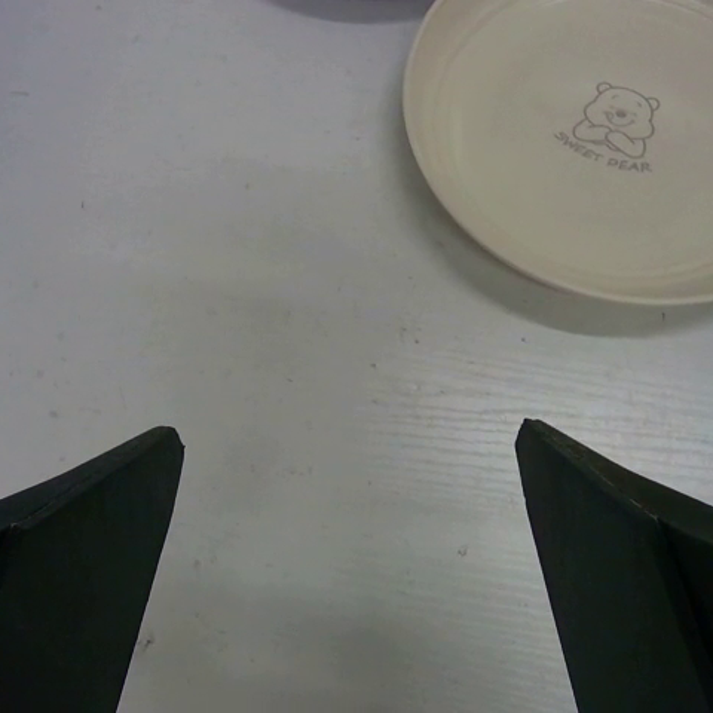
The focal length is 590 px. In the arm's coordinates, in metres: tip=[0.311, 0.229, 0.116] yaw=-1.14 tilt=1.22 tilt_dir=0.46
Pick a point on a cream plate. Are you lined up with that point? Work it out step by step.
Cream plate: at (633, 165)
Going straight down, the gripper lands at: (374, 486)
Error right in the picture ~ 0.121 m
Error up in the picture ~ 0.141 m
Picture right, in the arm's axes = (cos(yaw), sin(yaw)) = (cos(-1.14), sin(-1.14)) = (0.418, -0.909)
Picture up, in the arm's axes = (-sin(yaw), cos(yaw)) = (0.909, 0.418)
Move = error right * picture right + error up * picture up = 0.121 * (0.418, -0.909) + 0.141 * (0.909, 0.418) = (0.179, -0.051) m
Goal = tip + move = (0.311, 0.229) + (0.179, -0.051) = (0.490, 0.178) m
Distance to move = sqrt(0.179**2 + (-0.051)**2) = 0.186 m
Lined up (within 0.02 m)? 0.186 >= 0.02, so no
